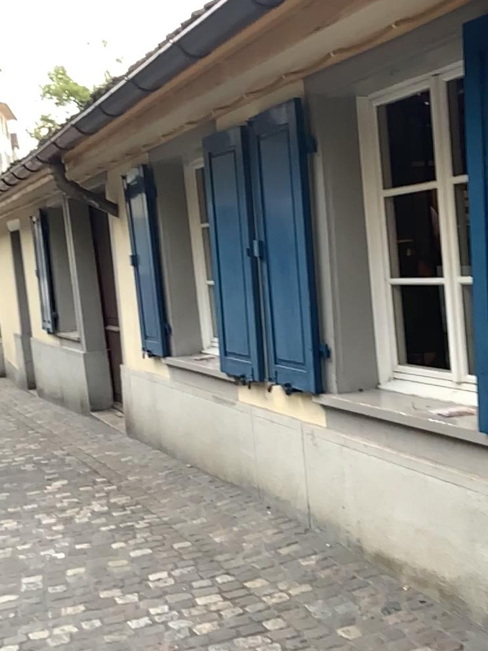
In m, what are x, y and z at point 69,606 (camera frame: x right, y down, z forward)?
(-0.68, 1.10, 4.14)

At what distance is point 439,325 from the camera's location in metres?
4.49

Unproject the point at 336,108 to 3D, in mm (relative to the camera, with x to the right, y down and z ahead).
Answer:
(382, -893, 4365)

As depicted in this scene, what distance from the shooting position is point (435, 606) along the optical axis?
365 centimetres

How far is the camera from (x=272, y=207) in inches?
187

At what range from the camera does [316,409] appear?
452cm

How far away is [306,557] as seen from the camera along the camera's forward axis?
4.42 meters

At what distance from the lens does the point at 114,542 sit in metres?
5.02

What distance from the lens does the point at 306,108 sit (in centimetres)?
445

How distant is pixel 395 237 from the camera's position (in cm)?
450

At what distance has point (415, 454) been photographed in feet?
12.5
